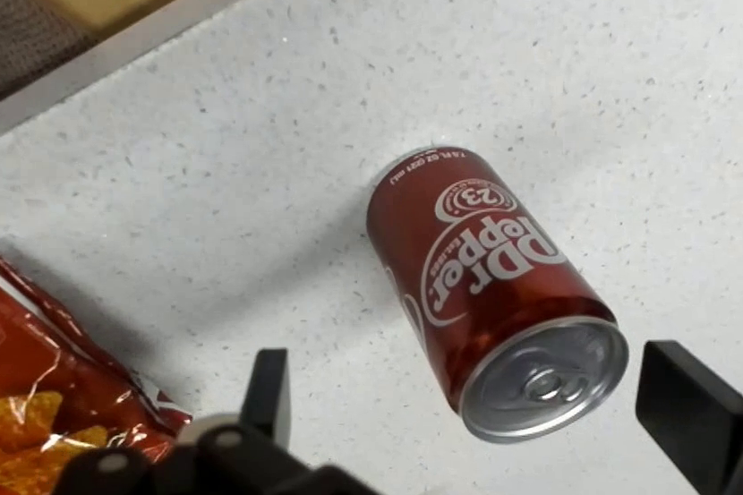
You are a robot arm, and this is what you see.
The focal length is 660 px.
Operator: Report the longest visible dimension of the can at <512, 321>. Answer in centimeters. Round it.
Robot: Around 11 cm, longest side.
Operator: Tell me how wide the can at <512, 321> is. Answer in centimeters. Round it.
Robot: Somewhere near 5 cm.
Operator: Say the depth of the can at <512, 321>. Answer in centimeters. Round it.
Robot: Close to 18 cm.
